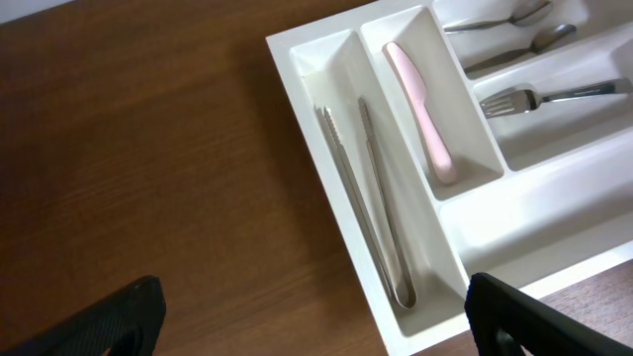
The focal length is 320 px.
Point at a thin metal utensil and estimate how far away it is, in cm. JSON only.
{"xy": [341, 151], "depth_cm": 35.8}
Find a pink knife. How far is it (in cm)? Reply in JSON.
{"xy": [407, 73], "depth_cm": 37.1}
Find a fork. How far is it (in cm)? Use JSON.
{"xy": [508, 103], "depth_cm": 36.6}
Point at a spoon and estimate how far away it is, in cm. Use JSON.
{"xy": [550, 35], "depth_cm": 37.8}
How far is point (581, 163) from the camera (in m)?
0.368
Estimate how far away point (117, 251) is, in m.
0.339
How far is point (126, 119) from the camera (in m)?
0.361
